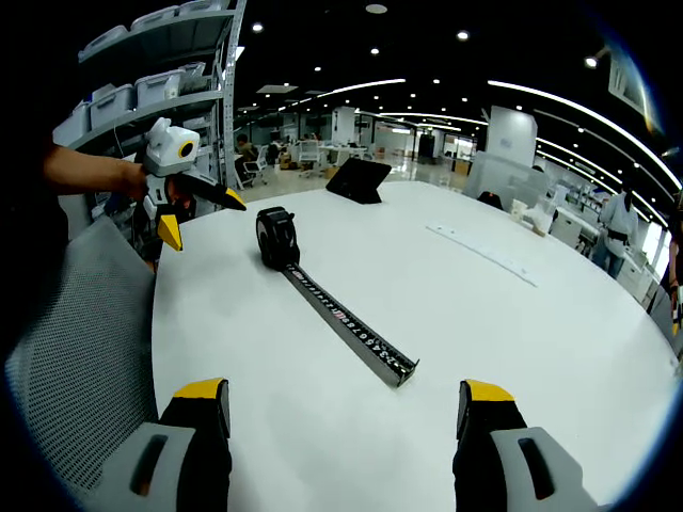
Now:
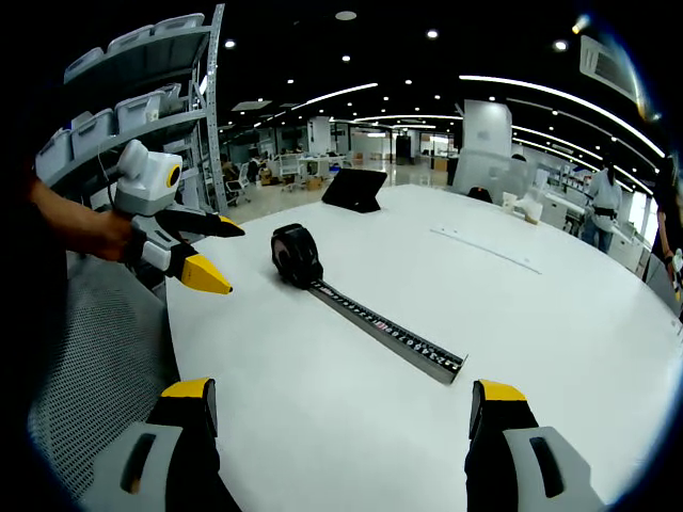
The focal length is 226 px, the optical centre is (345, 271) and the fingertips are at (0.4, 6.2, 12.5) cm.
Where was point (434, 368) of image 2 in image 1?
[382, 368]
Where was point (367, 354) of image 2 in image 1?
[322, 343]
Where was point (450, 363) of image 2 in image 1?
[399, 365]
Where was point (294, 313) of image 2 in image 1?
[264, 293]
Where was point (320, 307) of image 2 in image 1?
[289, 290]
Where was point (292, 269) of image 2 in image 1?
[270, 250]
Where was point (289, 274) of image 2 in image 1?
[267, 255]
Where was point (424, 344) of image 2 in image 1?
[377, 340]
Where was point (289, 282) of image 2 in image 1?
[268, 262]
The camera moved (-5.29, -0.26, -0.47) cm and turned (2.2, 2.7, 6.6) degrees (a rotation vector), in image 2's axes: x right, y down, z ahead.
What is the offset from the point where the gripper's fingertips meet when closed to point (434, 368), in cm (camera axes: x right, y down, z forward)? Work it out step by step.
Match in image 1: (382, 368)
Lens distortion: too large to triangulate
Depth by eye ≈ 20.0 cm
Right of the camera ≈ 9.0 cm
Down from the camera ≈ 9.8 cm
From the fingertips = (right, down, depth) - fingertips = (9.0, 9.8, 20.0) - (0.4, 6.2, 12.5) = (8.6, 3.6, 7.5) cm
Between the fingers? no
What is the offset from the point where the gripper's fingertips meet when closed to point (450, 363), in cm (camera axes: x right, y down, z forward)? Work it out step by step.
Match in image 1: (399, 365)
Lens distortion: too large to triangulate
Depth by eye ≈ 19.2 cm
Right of the camera ≈ 10.3 cm
Down from the camera ≈ 9.1 cm
From the fingertips = (right, down, depth) - fingertips = (10.3, 9.1, 19.2) - (0.4, 6.2, 12.5) = (9.9, 2.9, 6.7) cm
Between the fingers? no
